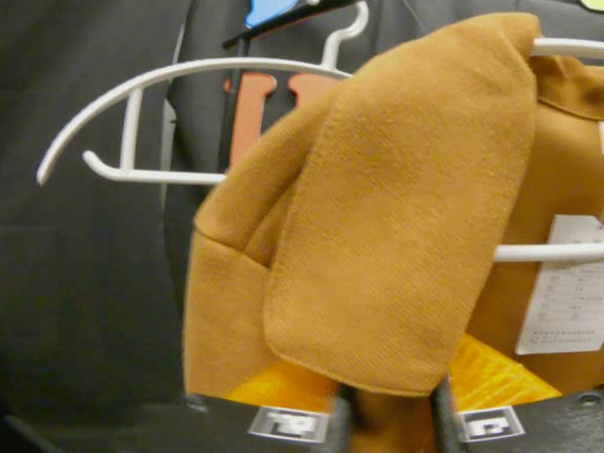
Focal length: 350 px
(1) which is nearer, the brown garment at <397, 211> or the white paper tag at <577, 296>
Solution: The brown garment.
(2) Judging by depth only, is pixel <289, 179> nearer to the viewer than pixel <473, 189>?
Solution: No.
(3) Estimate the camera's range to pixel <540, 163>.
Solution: Around 9.6cm.
